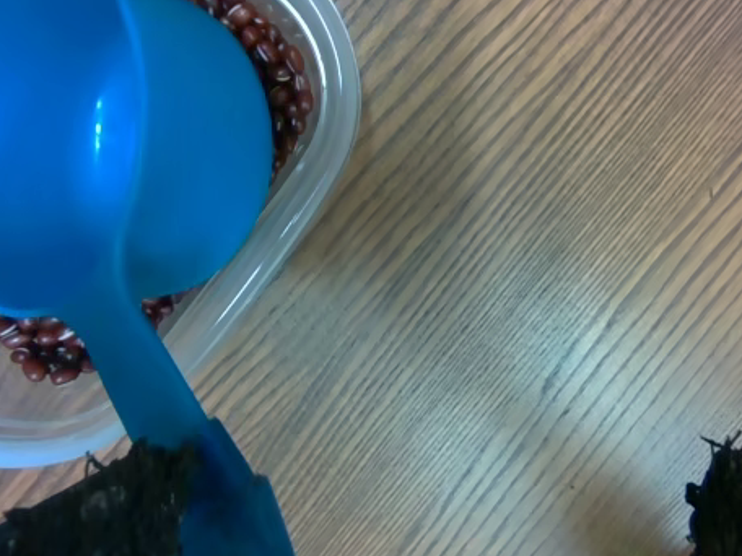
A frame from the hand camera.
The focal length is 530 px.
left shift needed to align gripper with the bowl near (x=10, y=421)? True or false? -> True.
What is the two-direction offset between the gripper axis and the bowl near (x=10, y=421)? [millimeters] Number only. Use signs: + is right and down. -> -123, 25
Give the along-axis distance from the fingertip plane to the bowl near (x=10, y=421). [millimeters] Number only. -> 44
